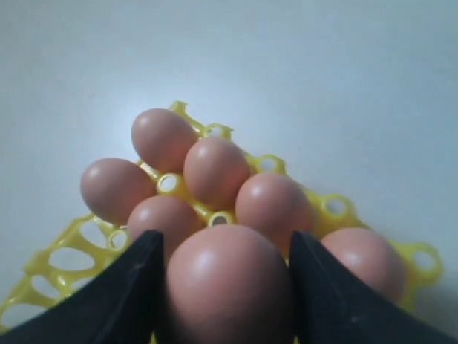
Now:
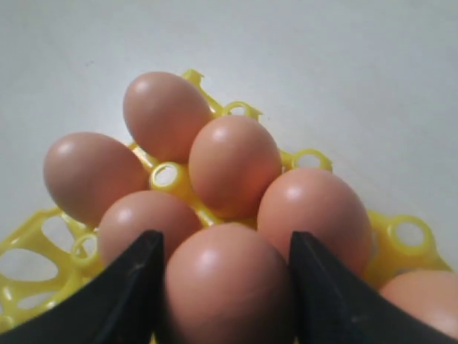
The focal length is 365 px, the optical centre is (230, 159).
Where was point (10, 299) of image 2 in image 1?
[64, 284]
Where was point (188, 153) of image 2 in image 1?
[182, 166]
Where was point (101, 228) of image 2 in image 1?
[129, 225]
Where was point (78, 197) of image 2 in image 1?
[108, 205]
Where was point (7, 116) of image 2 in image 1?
[30, 145]
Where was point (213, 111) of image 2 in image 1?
[197, 130]
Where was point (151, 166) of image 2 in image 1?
[156, 177]
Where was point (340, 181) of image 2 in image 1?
[285, 177]
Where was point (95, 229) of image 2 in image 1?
[122, 227]
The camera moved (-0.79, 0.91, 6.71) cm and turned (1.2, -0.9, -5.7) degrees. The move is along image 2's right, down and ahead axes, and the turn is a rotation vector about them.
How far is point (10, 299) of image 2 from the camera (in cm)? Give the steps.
Match in image 1: (64, 284)
Lens distortion: small
With the camera's turn undone = (64, 284) rotated by (-1.2, 0.9, 5.7) degrees = (58, 275)
Disparity in x = 58 - 10 = 48 px
Pixels from centre = 58 - 230 = -172 px
Depth = (focal length * move right - pixels from centre * move ahead) / disparity = (365 * (-0.79) - (-172) * 6.71) / 48 = (-288.35 - (-1154.12)) / 48 = 865.77 / 48 = 18.0 cm
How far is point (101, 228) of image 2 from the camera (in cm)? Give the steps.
Match in image 1: (129, 225)
Lens distortion: small
With the camera's turn undone = (129, 225) rotated by (-1.2, 0.9, 5.7) degrees = (128, 223)
Disparity in x = 128 - 101 = 27 px
Pixels from centre = 128 - 230 = -102 px
Depth = (focal length * move right - pixels from centre * move ahead) / disparity = (365 * (-0.79) - (-102) * 6.71) / 27 = (-288.35 - (-684.42)) / 27 = 396.07 / 27 = 14.7 cm
